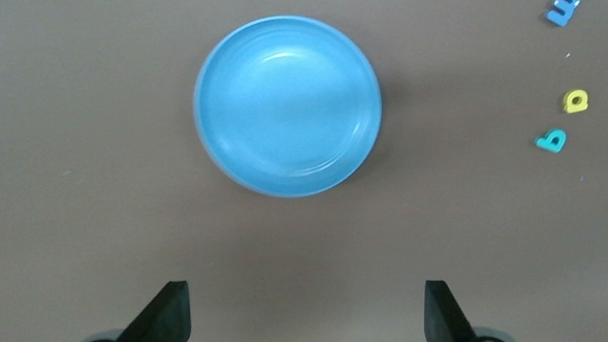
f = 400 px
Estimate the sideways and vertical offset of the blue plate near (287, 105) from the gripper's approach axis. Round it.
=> The gripper should go 4 cm left and 7 cm up.
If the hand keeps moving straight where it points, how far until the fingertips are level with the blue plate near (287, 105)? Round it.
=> Estimated 29 cm.
